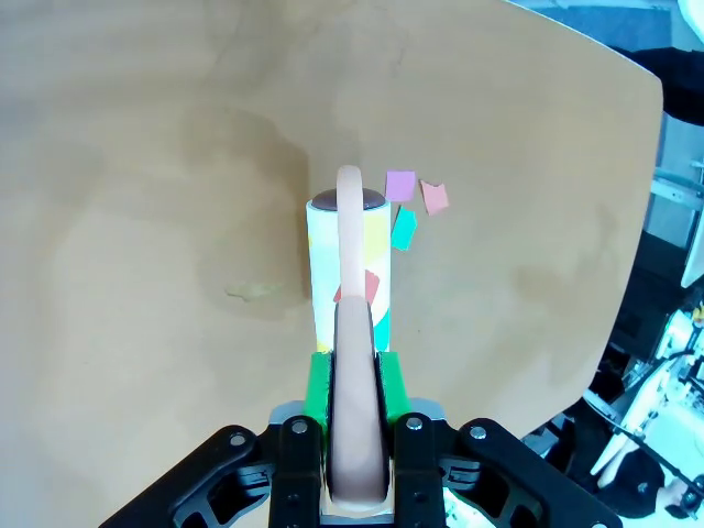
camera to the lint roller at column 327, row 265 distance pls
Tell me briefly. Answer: About 19.9 cm from the camera.
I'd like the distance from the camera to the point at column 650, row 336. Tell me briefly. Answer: Estimated at 125.3 cm.
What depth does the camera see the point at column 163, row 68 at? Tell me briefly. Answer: It's 18.3 cm away.
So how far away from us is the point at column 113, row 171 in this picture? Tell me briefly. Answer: Roughly 19.2 cm.
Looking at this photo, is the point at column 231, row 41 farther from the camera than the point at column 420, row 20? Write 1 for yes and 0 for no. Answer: 0
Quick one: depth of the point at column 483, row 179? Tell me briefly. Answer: About 32.1 cm from the camera.
